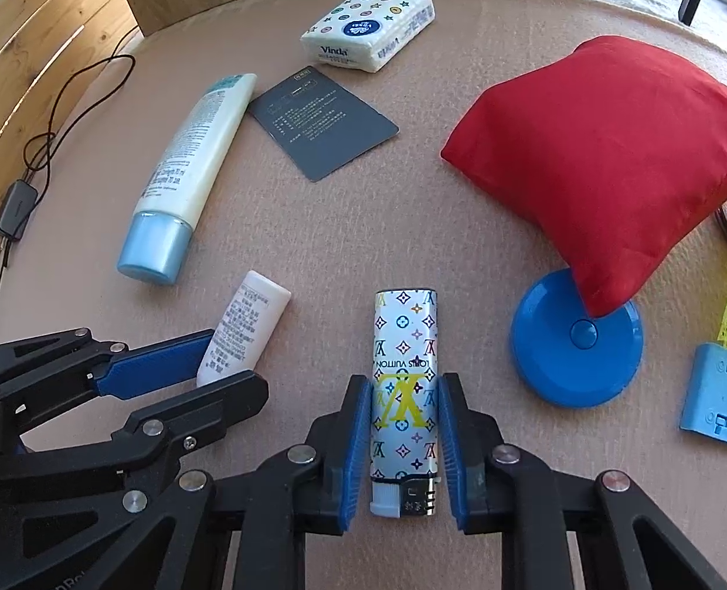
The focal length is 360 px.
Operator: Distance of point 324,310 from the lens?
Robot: Roughly 15.2cm from the viewpoint.
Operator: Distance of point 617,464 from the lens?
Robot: Roughly 10.0cm from the viewpoint.
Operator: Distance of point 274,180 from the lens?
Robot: Roughly 18.4cm from the viewpoint.
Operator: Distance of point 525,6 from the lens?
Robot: Roughly 19.3cm from the viewpoint.
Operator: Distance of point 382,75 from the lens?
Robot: Roughly 19.2cm from the viewpoint.
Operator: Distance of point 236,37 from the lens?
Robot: Roughly 26.5cm from the viewpoint.
